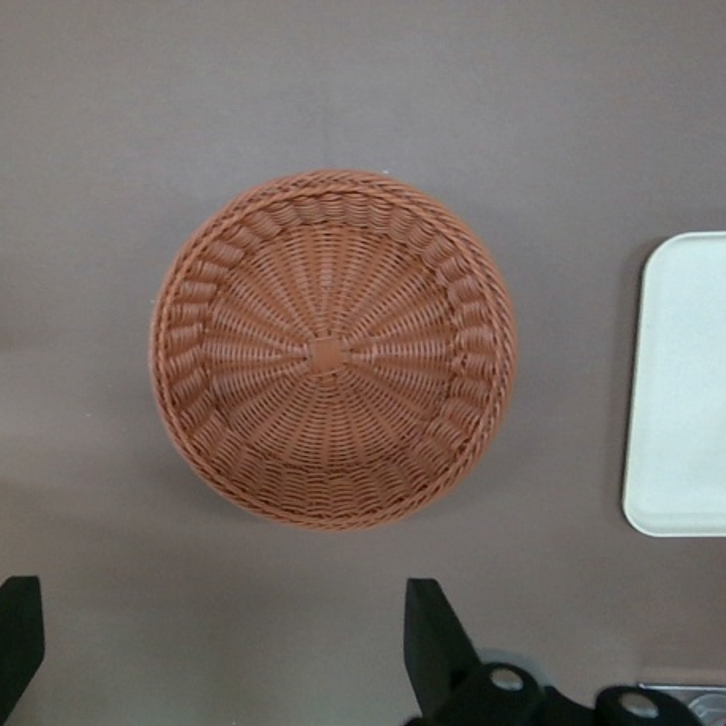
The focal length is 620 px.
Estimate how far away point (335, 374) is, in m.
0.54
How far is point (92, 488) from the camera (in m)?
0.59
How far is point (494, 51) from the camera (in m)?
0.49
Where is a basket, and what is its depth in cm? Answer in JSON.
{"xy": [335, 337], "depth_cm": 53.3}
